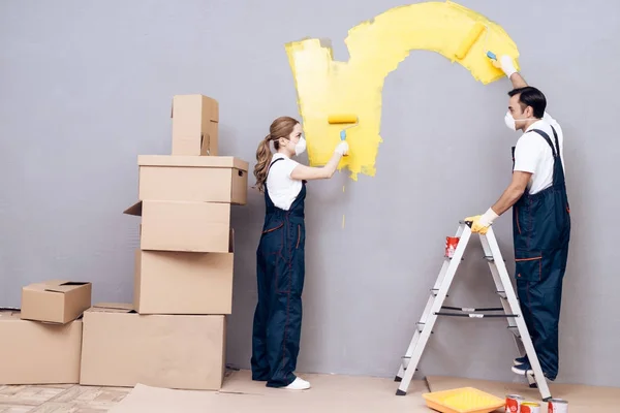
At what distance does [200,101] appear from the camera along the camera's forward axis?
2.67 m

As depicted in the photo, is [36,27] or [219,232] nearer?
[219,232]

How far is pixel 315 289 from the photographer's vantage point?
9.83 feet

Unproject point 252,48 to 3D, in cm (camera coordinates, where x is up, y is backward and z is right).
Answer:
(78, -304, -28)

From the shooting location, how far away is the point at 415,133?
117 inches

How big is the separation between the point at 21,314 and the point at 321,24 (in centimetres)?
193

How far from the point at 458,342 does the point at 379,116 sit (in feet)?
3.75

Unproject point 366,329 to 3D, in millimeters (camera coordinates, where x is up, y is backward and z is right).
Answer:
(-596, -2969, 272)

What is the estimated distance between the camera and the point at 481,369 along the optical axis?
9.54ft

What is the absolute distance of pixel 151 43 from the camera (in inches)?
122

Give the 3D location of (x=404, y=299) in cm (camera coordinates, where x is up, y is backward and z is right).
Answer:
(-45, -295, 45)

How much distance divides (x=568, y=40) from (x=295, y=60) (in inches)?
51.3

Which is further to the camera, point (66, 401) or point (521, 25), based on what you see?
point (521, 25)

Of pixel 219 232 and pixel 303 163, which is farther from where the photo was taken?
pixel 303 163

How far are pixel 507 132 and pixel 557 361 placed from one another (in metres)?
1.06

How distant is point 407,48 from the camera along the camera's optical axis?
9.75 feet

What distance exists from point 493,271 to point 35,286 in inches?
79.7

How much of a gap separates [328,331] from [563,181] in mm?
1277

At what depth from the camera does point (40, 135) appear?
123 inches

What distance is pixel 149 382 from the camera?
2641 mm

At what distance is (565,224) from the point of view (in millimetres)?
2615
